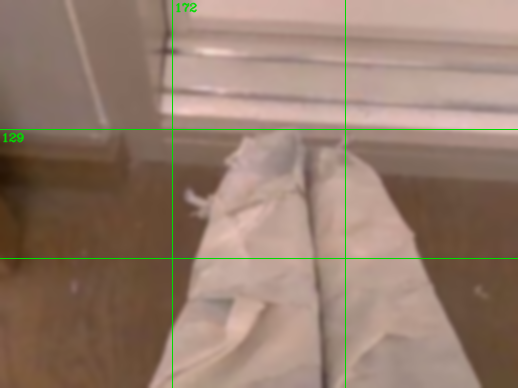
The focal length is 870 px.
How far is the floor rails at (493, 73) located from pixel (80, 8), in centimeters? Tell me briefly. 38.3cm or so.
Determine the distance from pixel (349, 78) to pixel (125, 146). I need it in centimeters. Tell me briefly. Around 21.1cm.
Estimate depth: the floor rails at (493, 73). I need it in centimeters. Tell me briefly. Estimated at 78.4cm.
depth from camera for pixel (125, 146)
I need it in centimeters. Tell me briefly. Around 77.9cm.
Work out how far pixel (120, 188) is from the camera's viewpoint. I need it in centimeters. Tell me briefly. 79.9cm from the camera.
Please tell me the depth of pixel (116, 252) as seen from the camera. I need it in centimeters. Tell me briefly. That's 77.0cm.
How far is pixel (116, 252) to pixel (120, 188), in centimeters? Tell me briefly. ~6.5cm
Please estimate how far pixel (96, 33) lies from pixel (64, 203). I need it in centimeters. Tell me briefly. The distance is about 21.5cm.
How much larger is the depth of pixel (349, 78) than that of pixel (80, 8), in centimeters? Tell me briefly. Something like 17.9cm.
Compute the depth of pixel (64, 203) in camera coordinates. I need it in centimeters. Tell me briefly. I'd say 79.0cm.
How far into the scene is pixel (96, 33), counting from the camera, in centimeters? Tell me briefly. Depth: 62.7cm.
